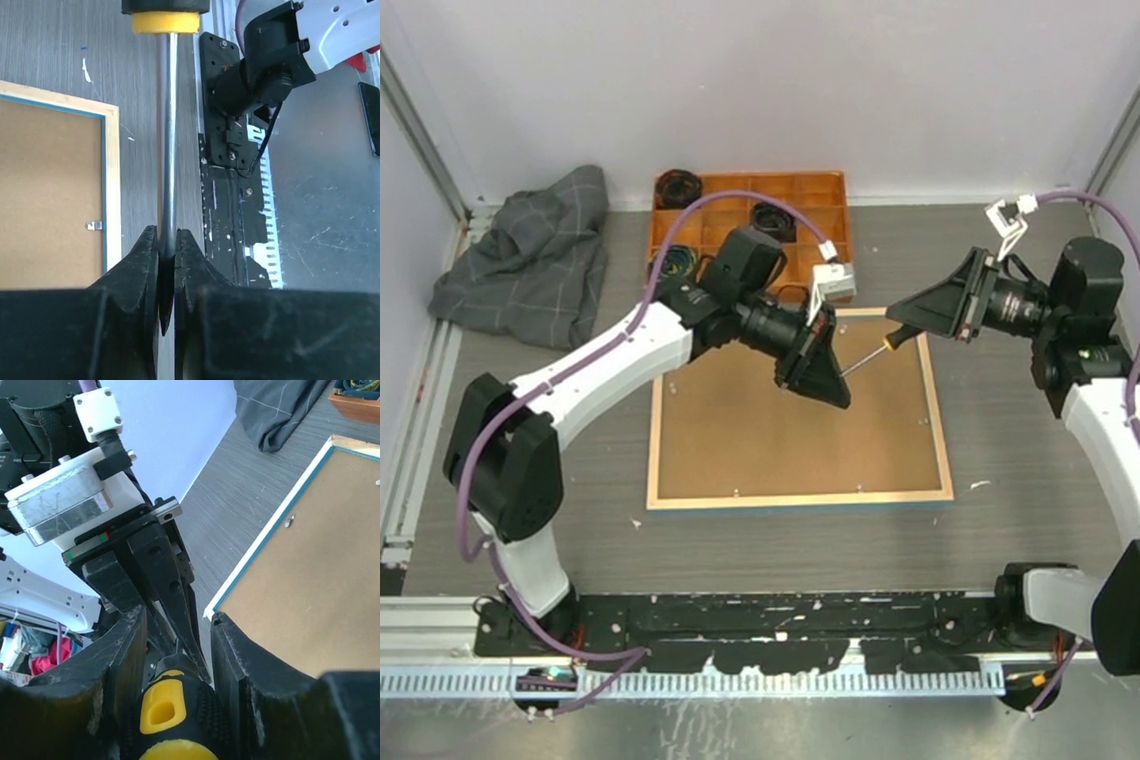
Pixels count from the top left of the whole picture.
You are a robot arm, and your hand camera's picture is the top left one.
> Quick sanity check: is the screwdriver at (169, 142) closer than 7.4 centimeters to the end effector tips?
yes
